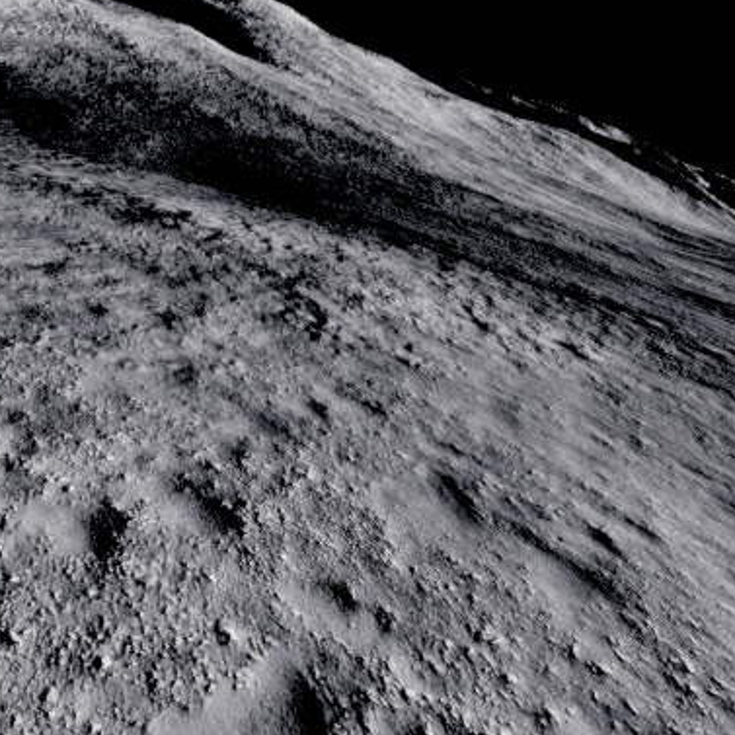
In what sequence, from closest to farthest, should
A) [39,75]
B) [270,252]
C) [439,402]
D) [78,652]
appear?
[78,652] < [439,402] < [270,252] < [39,75]

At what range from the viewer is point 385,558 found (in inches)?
240

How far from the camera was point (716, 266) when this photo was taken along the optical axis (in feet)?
246

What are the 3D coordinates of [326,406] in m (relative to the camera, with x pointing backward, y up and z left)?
(-9.28, -0.54, 0.59)

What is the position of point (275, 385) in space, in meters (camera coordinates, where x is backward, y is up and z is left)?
(-9.47, -0.23, 1.37)

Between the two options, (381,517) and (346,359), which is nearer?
(381,517)

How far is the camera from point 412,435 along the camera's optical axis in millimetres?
9202

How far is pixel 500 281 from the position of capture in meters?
29.9

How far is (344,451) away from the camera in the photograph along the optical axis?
26.3ft

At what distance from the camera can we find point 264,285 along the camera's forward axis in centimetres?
1581

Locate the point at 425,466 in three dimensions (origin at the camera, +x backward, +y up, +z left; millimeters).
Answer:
(-8325, -1275, -780)

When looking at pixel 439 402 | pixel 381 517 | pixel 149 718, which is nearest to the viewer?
pixel 149 718

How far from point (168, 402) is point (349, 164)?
67.2 m

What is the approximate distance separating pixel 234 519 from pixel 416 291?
1643cm

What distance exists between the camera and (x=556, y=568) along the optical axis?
6939 millimetres

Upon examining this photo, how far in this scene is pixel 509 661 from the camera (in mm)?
5293

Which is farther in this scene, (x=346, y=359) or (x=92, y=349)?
(x=346, y=359)

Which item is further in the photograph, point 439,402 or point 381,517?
point 439,402

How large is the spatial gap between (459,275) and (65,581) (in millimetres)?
25153

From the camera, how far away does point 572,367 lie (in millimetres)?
17250

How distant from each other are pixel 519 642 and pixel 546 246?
4739 centimetres

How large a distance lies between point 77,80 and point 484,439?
262ft

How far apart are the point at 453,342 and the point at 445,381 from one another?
3696 mm
